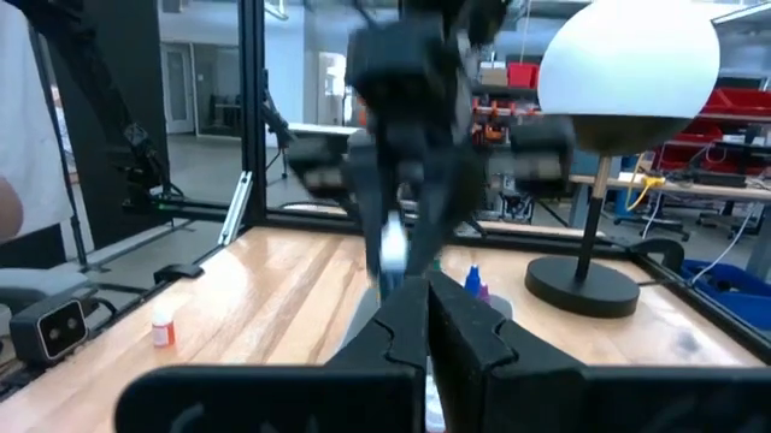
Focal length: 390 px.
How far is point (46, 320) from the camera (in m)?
0.346
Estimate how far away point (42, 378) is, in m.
0.341
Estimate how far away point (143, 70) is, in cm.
270.9
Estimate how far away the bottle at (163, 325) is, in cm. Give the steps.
Physical span ~ 4.0 cm
Endpoints: (163, 307), (163, 347)
Span in the image = 347 - 307 = 40 px
Distance = focal length * physical span / span in the image = 390 * 4.0 / 40 = 39.0 cm
